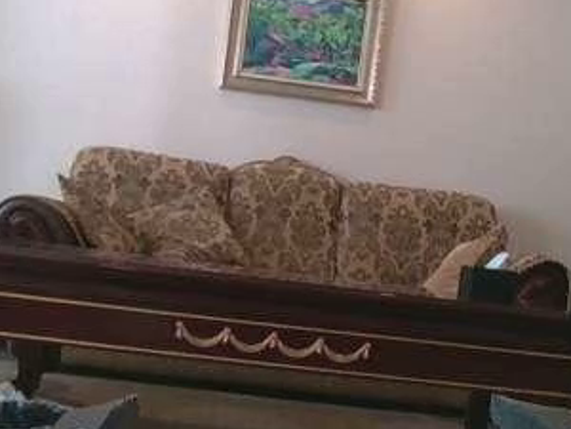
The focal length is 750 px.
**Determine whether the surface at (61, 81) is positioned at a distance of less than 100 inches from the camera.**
No

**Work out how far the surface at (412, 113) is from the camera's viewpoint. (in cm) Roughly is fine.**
388 centimetres

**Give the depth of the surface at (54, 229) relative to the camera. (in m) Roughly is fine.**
2.86 metres

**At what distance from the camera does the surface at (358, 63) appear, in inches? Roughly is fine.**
152 inches

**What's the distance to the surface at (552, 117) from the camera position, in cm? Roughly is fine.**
391 centimetres

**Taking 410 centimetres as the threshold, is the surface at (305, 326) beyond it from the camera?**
No

